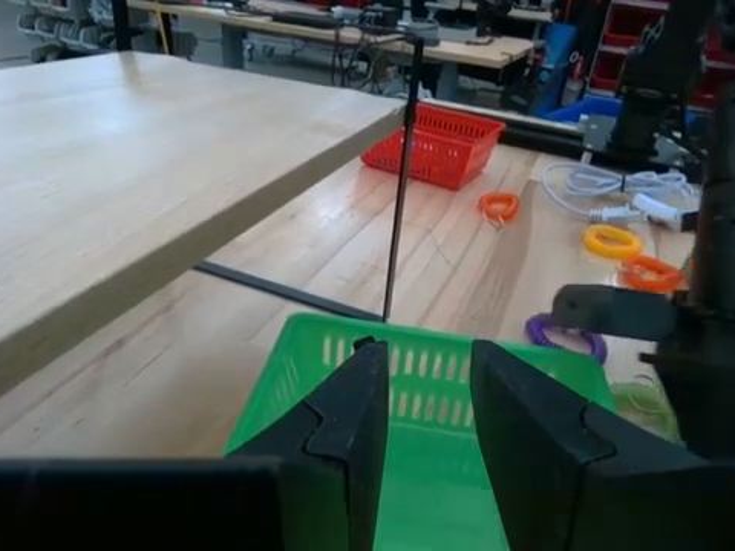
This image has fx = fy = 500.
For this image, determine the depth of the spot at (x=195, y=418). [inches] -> 10.6 in
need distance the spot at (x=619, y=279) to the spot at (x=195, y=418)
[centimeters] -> 34.7 cm
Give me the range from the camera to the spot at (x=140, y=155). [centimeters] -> 18.1 cm
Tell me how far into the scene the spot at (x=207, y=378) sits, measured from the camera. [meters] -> 0.295 m
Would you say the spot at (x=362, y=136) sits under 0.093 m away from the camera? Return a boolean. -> false
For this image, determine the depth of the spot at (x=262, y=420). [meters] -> 0.213 m
